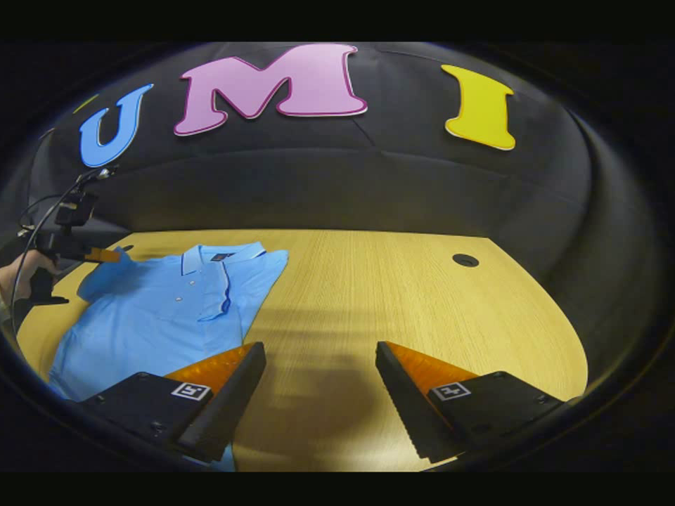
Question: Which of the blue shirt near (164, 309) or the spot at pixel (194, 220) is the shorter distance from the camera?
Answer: The blue shirt near (164, 309)

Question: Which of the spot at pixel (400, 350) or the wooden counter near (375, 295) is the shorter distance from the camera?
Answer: The spot at pixel (400, 350)

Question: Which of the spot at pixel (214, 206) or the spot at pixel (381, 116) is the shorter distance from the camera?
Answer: The spot at pixel (381, 116)

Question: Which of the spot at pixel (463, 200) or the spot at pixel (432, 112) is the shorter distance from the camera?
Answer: The spot at pixel (432, 112)

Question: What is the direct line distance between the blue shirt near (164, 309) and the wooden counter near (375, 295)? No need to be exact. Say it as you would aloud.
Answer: Thirty-three centimetres

